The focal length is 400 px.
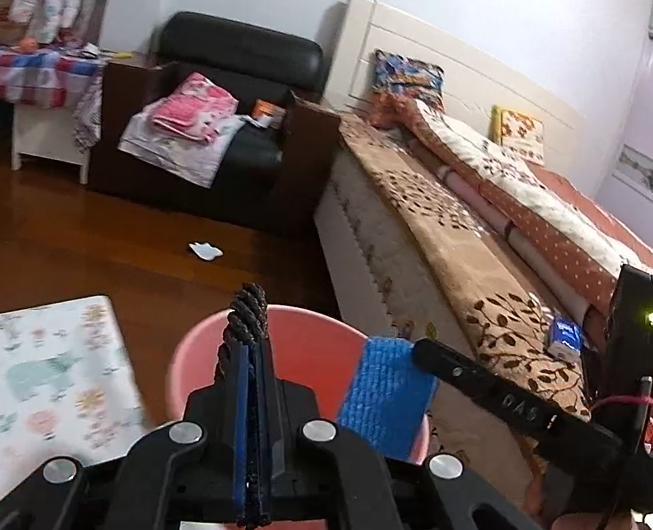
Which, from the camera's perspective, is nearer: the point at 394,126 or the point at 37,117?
the point at 37,117

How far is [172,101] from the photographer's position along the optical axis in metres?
1.34

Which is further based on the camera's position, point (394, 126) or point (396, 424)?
point (394, 126)

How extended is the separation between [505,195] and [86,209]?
1.40 meters

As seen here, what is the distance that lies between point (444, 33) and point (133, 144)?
1655 mm

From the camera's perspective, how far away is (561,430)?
0.15 meters

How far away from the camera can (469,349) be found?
602 mm

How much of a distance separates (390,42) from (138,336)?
1775 mm

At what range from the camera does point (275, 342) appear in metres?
0.41

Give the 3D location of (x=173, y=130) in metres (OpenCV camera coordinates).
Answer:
(-0.521, -0.471, 1.279)

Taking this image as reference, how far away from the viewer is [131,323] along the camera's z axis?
97.8 cm

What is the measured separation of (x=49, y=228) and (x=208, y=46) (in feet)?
3.64

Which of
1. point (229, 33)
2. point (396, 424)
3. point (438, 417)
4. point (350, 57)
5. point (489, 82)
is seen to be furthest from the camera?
point (489, 82)

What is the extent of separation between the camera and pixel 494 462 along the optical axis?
477mm

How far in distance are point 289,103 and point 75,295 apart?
3.772 ft

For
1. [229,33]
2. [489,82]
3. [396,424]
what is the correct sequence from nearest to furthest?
[396,424], [229,33], [489,82]

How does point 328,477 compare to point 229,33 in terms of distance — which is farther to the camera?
point 229,33

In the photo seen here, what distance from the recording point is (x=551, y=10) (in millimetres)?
1890

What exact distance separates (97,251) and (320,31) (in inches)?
60.99

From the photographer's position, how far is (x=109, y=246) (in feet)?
3.92

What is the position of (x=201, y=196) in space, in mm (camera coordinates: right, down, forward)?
(-471, -261, 1472)

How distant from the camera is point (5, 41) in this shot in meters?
1.19

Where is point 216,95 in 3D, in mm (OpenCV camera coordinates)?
(-427, -689, 1496)
